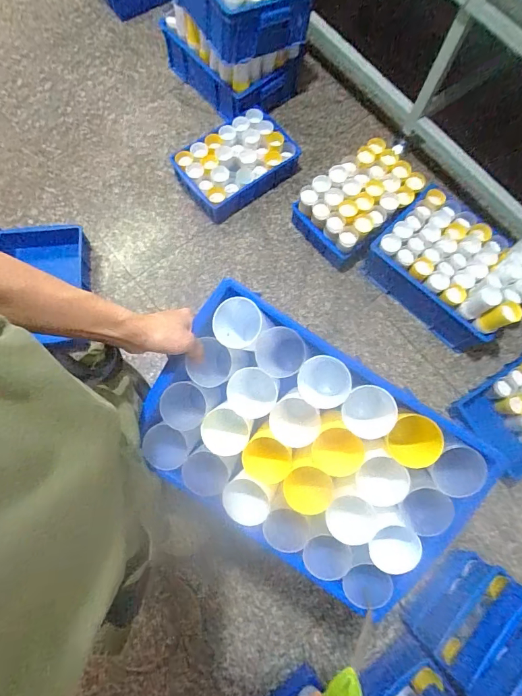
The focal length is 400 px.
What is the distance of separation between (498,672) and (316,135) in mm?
1671

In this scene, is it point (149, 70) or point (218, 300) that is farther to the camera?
point (149, 70)

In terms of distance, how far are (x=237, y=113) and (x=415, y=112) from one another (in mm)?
635

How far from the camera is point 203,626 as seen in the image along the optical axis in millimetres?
1113

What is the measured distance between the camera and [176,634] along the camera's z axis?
3.614ft

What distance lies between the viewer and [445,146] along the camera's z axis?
4.627ft

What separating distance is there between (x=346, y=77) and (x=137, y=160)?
0.875 m

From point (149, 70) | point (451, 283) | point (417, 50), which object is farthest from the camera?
point (149, 70)

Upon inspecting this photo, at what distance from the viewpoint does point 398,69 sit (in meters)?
1.494

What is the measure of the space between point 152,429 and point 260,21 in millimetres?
1273

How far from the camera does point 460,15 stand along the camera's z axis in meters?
1.041

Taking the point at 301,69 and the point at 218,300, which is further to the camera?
the point at 301,69

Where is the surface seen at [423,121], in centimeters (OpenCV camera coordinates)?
(55.7, -77.6, 136.1)

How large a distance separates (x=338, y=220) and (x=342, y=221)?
1.5 centimetres

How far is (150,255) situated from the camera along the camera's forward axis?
1.411 meters

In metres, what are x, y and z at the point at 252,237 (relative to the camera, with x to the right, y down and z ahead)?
(-0.030, -0.395, 1.425)

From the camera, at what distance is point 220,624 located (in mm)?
1114

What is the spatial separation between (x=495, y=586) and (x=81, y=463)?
43.32 inches

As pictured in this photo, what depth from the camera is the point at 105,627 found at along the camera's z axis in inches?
42.44

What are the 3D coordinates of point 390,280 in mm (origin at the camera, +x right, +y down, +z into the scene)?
(431, -225, 1323)

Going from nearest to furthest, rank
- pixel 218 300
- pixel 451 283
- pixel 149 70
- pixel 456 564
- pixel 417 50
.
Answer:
pixel 218 300 → pixel 456 564 → pixel 451 283 → pixel 417 50 → pixel 149 70

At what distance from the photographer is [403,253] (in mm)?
1218
